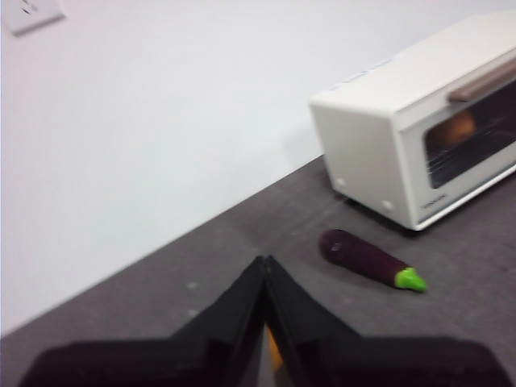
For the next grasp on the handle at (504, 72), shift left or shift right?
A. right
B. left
A.
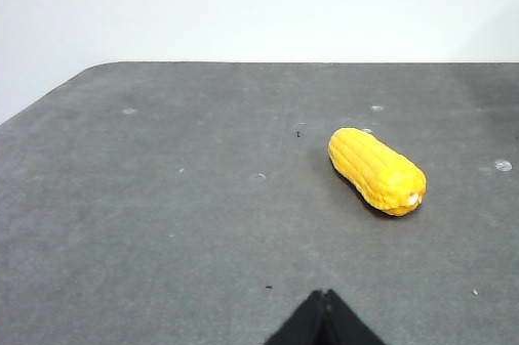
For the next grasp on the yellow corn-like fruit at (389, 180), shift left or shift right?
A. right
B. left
A.
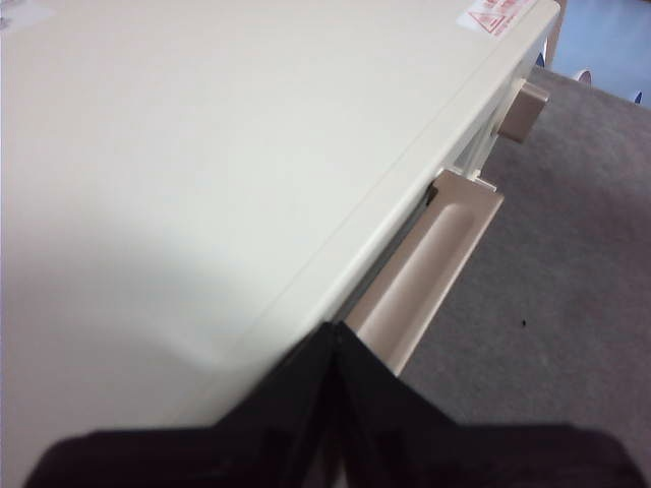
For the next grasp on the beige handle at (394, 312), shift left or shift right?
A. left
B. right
B.
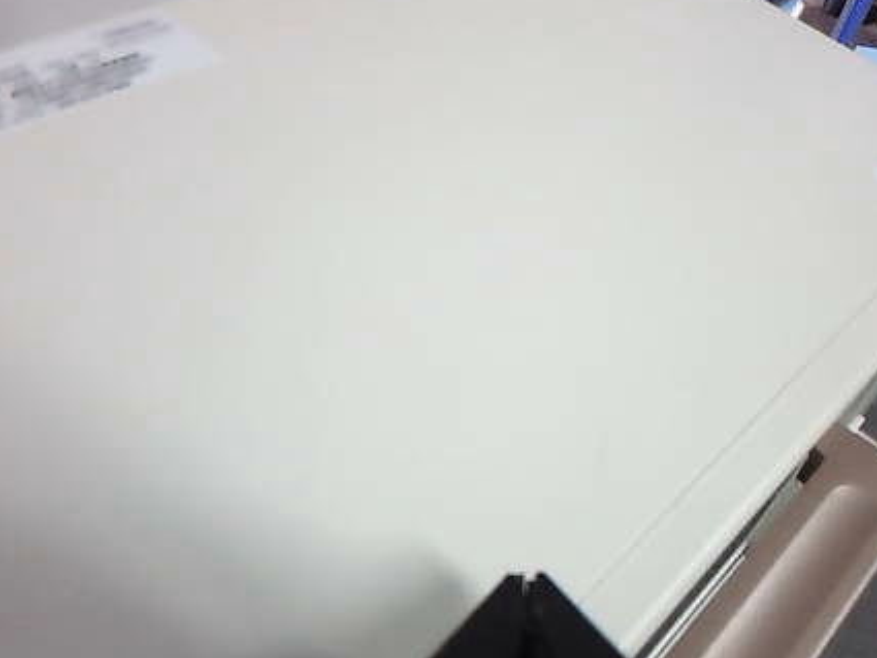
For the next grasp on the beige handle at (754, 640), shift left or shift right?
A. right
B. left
A.
